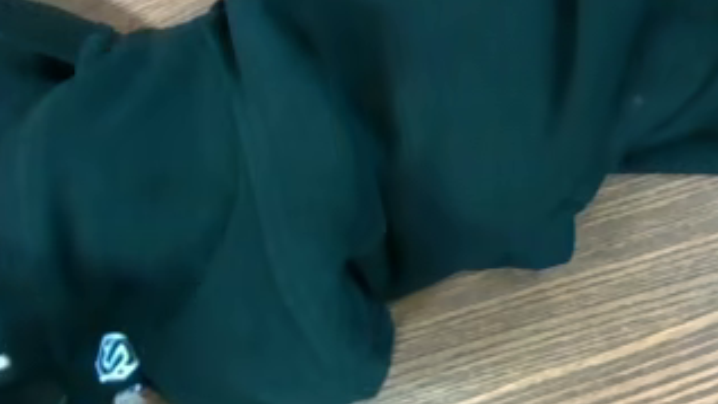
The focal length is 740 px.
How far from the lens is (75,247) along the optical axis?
23.6 cm

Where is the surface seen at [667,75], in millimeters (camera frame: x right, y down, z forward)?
(90, -37, 207)

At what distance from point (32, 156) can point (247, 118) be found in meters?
0.070

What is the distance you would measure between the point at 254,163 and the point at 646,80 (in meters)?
0.115

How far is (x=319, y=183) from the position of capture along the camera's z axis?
0.662ft

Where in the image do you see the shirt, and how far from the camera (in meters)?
(495, 77), 0.218 meters

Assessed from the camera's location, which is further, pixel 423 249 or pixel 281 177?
pixel 423 249

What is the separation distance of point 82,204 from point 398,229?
3.74 inches

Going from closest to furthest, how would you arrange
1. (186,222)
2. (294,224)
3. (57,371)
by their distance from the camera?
(294,224) → (186,222) → (57,371)

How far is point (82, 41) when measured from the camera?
0.277 meters

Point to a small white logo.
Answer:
(114, 355)

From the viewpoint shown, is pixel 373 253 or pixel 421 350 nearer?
pixel 373 253

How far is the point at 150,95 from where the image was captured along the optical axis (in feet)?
0.778

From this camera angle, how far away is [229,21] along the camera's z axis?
0.755 feet

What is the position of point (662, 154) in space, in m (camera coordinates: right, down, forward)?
(0.100, -0.016, 0.232)

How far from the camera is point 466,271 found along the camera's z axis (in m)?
0.257

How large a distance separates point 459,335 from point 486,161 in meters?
0.071

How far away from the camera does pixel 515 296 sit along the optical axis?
250 mm

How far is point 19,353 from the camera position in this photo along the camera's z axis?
0.250m
